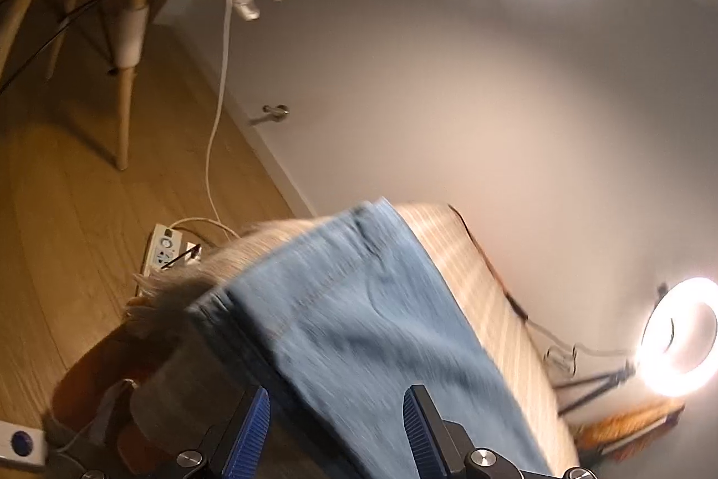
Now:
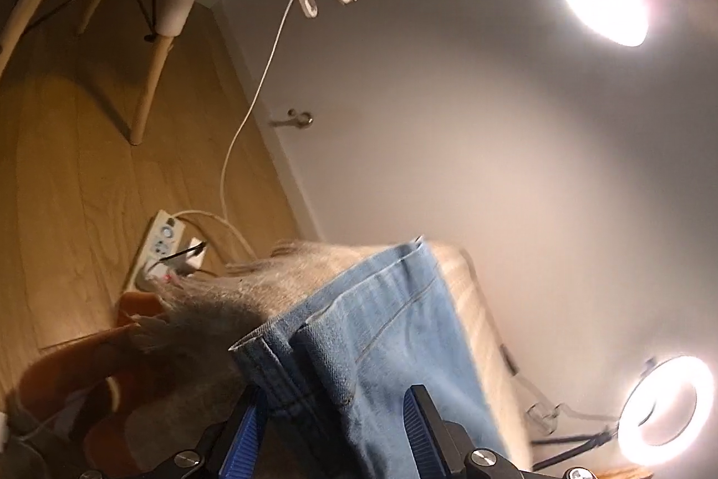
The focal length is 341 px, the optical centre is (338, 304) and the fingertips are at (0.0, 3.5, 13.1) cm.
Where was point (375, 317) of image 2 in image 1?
[321, 272]
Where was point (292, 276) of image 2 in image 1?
[241, 250]
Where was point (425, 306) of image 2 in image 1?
[387, 258]
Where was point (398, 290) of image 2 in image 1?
[353, 247]
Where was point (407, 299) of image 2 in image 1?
[365, 254]
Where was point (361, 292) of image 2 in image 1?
[304, 253]
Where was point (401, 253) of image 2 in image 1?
[355, 216]
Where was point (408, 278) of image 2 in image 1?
[363, 235]
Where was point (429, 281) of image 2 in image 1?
[390, 235]
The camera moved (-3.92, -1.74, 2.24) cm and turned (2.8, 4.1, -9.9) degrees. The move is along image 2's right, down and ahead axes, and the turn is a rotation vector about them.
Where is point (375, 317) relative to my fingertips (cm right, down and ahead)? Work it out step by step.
In image 1: (321, 272)
Lens distortion: small
With the camera's turn undone = (321, 272) rotated by (-2.8, -4.1, 9.9) degrees = (301, 284)
Shift in x = 301 - 375 = -74 px
Pixels from centre = 301 - 338 = -37 px
Depth = (focal length * move right - pixels from centre * move ahead) / shift = (341 * (-3.92) - (-37) * 2.24) / (-74) = (-1336.72 - (-82.88)) / (-74) = -1253.84 / (-74) = 16.9 cm
Right of the camera = (x - centre x) * depth / focal length = (375 - 338) * 16.9 / 341 = 1.8 cm
Down from the camera = (y - centre y) * depth / focal length = (317 - 304) * 16.9 / 341 = 0.6 cm
Offset = (right, down, depth) - fingertips = (1.8, 0.6, 16.9) - (0.0, 3.5, 13.1) = (1.8, -2.9, 3.8) cm
If I closed now, would that point be between the fingertips? no
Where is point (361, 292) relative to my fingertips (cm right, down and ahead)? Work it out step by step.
In image 1: (304, 253)
Lens distortion: small
With the camera's turn undone = (304, 253) rotated by (-2.8, -4.1, 9.9) degrees = (287, 262)
Shift in x = 287 - 361 = -74 px
Pixels from centre = 287 - 338 = -51 px
Depth = (focal length * move right - pixels from centre * move ahead) / shift = (341 * (-3.92) - (-51) * 2.24) / (-74) = (-1336.72 - (-114.24)) / (-74) = -1222.48 / (-74) = 16.5 cm
Right of the camera = (x - centre x) * depth / focal length = (361 - 338) * 16.5 / 341 = 1.1 cm
Down from the camera = (y - centre y) * depth / focal length = (292 - 304) * 16.5 / 341 = -0.6 cm
Offset = (right, down, depth) - fingertips = (1.1, -0.6, 16.5) - (0.0, 3.5, 13.1) = (1.1, -4.1, 3.4) cm
If I closed now, would that point be between the fingertips? no
